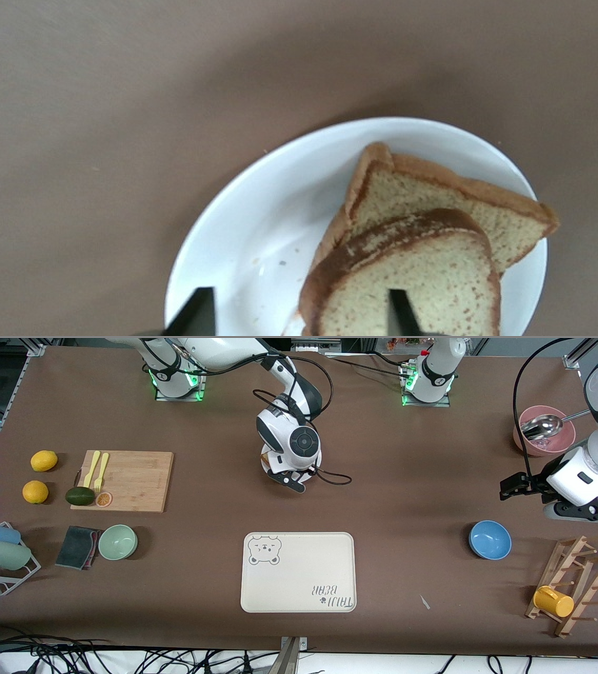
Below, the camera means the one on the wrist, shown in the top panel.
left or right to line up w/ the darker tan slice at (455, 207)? right
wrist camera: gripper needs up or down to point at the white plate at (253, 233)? up
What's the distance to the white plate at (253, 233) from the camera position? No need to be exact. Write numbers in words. twenty-two centimetres
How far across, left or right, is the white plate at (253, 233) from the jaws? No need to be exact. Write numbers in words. three centimetres to the left
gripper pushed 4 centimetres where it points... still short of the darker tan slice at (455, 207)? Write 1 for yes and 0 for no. 1
